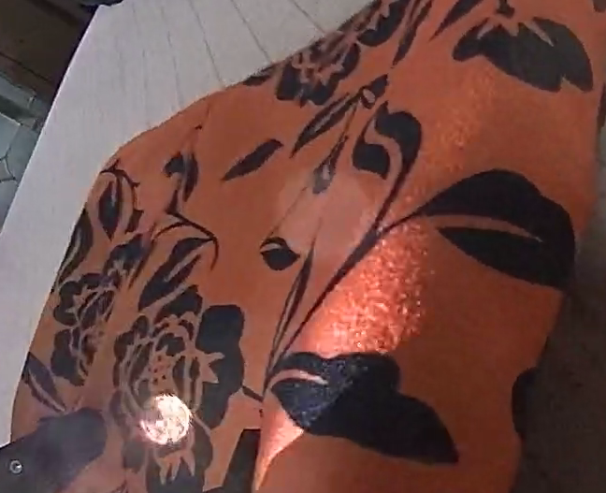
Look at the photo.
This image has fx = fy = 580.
[INFO] range to the surface at [67, 190]: 46.2 cm.
[INFO] range to the surface at [104, 43]: 65.3 cm.
[INFO] range to the surface at [29, 68]: 101.0 cm.
